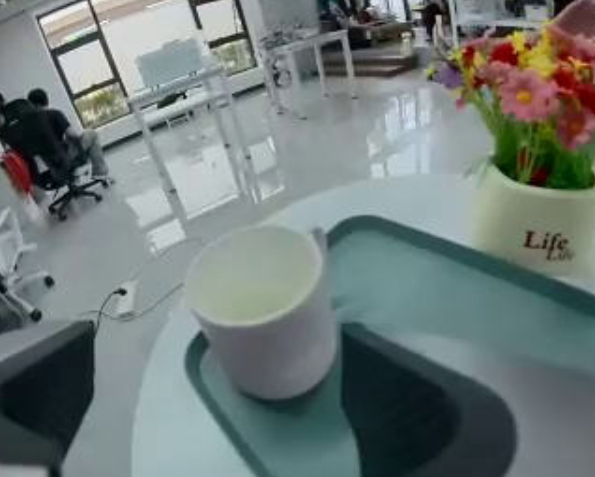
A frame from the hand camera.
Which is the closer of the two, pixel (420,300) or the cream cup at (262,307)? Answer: the cream cup at (262,307)
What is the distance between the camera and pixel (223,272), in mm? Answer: 165 mm
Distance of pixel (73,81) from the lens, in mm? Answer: 2950 mm
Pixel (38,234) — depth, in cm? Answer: 180.9 cm
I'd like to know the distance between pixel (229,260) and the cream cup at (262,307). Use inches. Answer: 1.7 in
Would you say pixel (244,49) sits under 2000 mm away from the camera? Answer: no
